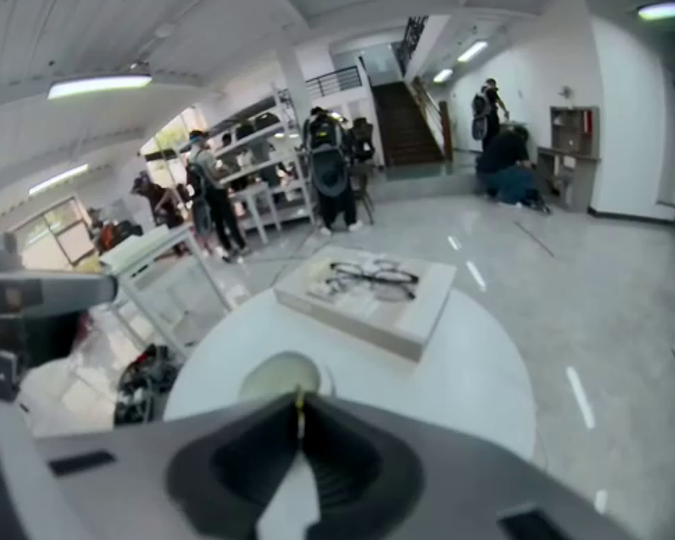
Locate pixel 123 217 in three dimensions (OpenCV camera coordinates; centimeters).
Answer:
(-564.1, -161.8, 385.3)

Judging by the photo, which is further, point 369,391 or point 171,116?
point 171,116

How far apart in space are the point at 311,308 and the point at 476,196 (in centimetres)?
347.7

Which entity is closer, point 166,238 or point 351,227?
point 166,238

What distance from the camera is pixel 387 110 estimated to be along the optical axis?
4570mm

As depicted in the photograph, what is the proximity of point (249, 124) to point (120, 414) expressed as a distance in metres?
3.744

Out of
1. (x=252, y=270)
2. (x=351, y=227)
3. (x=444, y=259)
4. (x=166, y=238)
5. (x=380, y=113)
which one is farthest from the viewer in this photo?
(x=380, y=113)

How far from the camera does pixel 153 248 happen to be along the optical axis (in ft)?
2.926

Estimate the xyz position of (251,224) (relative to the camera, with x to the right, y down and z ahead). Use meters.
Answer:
(-1.527, -0.845, 3.540)

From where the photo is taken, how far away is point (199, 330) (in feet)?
4.822

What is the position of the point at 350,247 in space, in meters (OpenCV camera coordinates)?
(0.130, -0.235, 2.158)

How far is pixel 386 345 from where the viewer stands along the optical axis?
10.71 inches

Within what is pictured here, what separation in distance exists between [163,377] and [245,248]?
6.621 ft

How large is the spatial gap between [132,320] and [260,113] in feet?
11.884

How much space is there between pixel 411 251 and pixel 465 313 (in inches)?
65.03

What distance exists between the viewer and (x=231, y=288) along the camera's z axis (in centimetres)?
195.0

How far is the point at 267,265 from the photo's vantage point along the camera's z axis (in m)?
2.216

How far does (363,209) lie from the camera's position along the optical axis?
314.2cm

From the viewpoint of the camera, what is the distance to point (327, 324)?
1.100 feet

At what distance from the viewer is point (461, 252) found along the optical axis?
169.2cm

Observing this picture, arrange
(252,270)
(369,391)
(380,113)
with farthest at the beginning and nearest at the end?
(380,113) → (252,270) → (369,391)

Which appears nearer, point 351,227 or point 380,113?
point 351,227

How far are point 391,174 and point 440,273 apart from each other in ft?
13.075
